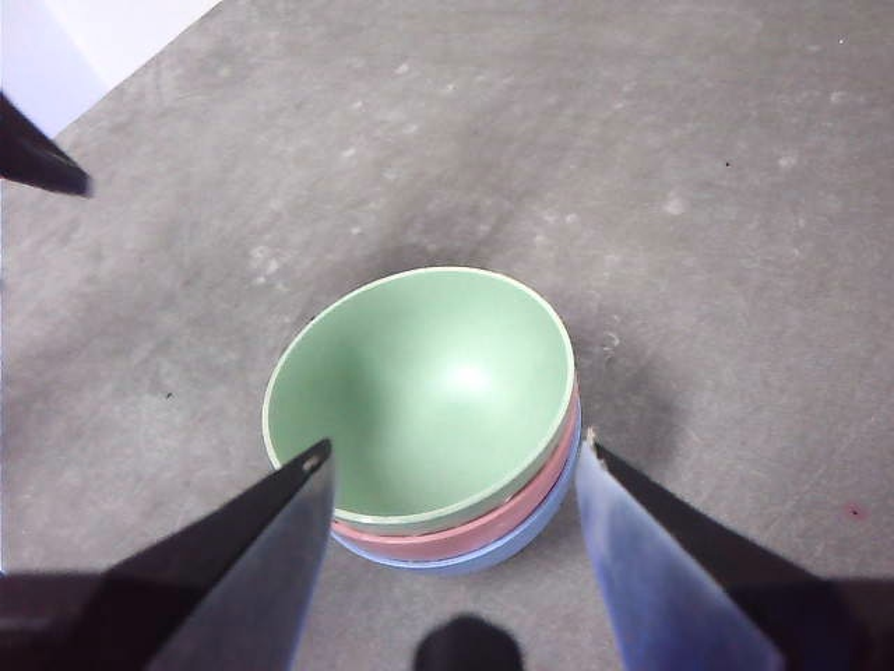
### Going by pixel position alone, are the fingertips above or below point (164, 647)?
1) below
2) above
2

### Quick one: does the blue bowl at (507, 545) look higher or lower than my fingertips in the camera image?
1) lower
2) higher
1

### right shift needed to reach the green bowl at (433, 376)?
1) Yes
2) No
2

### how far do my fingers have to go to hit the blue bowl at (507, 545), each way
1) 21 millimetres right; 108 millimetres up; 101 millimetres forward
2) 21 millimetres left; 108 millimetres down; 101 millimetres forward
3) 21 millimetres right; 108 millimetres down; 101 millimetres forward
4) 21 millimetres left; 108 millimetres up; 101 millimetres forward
3

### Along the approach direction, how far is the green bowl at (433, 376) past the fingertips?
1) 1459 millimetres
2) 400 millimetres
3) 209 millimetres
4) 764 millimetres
3

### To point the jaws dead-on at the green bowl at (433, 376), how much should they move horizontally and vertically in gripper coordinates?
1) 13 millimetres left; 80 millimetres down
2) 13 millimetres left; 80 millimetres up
1

